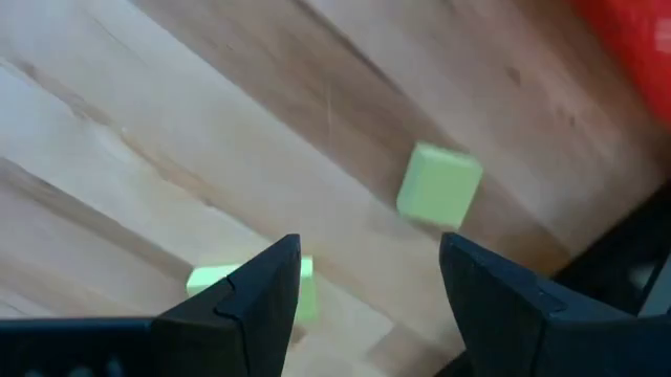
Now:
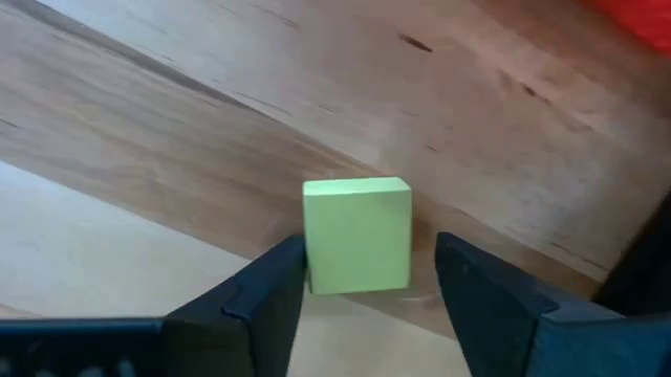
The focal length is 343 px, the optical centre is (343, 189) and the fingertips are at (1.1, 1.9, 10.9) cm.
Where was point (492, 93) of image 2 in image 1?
[550, 118]
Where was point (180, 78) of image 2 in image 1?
[361, 56]
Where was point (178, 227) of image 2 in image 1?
[331, 157]
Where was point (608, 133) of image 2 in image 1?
[611, 160]
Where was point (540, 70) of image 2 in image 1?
[584, 110]
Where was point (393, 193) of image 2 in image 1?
[472, 170]
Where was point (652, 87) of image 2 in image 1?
[647, 136]
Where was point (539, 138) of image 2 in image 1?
[568, 153]
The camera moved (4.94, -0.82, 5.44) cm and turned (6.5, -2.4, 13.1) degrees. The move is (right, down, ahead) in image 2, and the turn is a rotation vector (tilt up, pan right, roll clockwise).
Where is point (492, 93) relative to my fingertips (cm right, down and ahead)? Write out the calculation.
Same point in image 1: (550, 118)
Lens distortion: small
With the camera's turn undone = (550, 118) rotated by (-6.5, 2.4, -13.1) degrees = (547, 110)
Disparity in x = 547 − 492 = 55 px
Pixels from centre = 547 − 343 = 204 px
Depth = (focal length × move right − pixels from centre × move ahead) / disparity = (343 × 4.94 − 204 × 5.44) / 55 = (1694.42 − 1109.76) / 55 = 584.66 / 55 = 10.6 cm
Right of the camera = (x − centre x) × depth / focal length = (492 − 343) × 10.6 / 343 = 4.6 cm
Down from the camera = (y − centre y) × depth / focal length = (93 − 189) × 10.6 / 343 = -3.0 cm
From the fingertips = (right, down, depth) − fingertips = (4.6, -3.0, 10.6) − (1.1, 1.9, 10.9) = (3.5, -4.9, -0.3) cm
Between the fingers? no
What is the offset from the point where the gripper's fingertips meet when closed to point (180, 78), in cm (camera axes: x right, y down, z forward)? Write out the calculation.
Same point in image 1: (361, 56)
Lens distortion: small
With the camera's turn undone = (361, 56) rotated by (-6.5, 2.4, -13.1) degrees = (349, 96)
Disparity in x = 349 − 180 = 169 px
Pixels from centre = 349 − 343 = 6 px
Depth = (focal length × move right − pixels from centre × move ahead) / disparity = (343 × 4.94 − 6 × 5.44) / 169 = (1694.42 − 32.64) / 169 = 1661.78 / 169 = 9.8 cm
Right of the camera = (x − centre x) × depth / focal length = (180 − 343) × 9.8 / 343 = -4.7 cm
Down from the camera = (y − centre y) × depth / focal length = (78 − 189) × 9.8 / 343 = -3.2 cm
From the fingertips = (right, down, depth) − fingertips = (-4.7, -3.2, 9.8) − (1.1, 1.9, 10.9) = (-5.8, -5.1, -1.1) cm
Between the fingers? no
